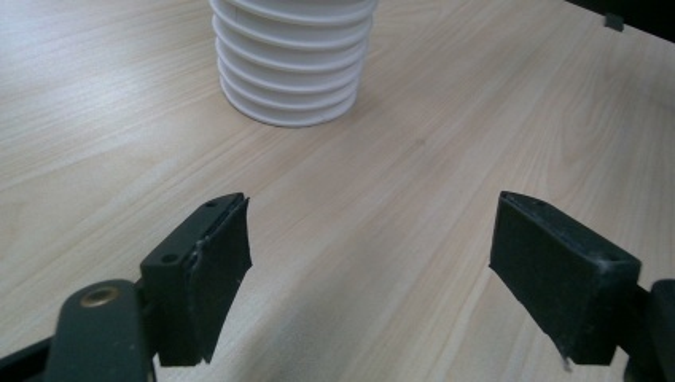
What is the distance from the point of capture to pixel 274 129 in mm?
197

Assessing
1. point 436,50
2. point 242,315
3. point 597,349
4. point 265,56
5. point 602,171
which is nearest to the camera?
point 597,349

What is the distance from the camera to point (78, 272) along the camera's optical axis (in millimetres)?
130

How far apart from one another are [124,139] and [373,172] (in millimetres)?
130

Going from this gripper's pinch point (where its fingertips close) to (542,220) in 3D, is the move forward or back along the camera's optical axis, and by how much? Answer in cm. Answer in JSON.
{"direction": "back", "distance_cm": 3.6}

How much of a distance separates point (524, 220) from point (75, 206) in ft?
0.560

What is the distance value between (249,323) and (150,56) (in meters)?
0.189

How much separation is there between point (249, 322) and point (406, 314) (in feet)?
0.206

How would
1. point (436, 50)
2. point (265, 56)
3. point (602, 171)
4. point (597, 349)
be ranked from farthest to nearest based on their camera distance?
point (436, 50) > point (602, 171) > point (265, 56) > point (597, 349)

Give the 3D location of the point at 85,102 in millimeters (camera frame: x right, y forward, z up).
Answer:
(-138, 187, 48)

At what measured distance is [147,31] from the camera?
24.1 centimetres

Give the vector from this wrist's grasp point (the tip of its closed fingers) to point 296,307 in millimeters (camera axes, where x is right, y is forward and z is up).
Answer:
(-26, 22, -38)

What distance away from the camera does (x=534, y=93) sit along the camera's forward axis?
0.901 feet

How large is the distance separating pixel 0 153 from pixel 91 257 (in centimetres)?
7.6

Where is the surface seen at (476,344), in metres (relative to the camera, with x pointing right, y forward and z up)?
(0.056, 0.138, -0.062)

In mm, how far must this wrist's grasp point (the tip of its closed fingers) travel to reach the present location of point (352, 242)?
48

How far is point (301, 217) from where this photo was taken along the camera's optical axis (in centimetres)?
16.3

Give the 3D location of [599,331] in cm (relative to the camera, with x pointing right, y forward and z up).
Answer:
(5.0, 6.6, -2.7)

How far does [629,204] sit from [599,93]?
0.135 m

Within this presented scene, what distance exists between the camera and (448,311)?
145 millimetres

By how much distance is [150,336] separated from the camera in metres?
0.065

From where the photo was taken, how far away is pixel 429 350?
0.133 m

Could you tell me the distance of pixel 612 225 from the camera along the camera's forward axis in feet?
0.637

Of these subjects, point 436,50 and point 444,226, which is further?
point 436,50

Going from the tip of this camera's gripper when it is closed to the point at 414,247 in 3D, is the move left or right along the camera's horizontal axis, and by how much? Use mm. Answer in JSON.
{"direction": "right", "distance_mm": 26}

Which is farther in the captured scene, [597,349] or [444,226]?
[444,226]

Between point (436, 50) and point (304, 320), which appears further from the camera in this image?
point (436, 50)
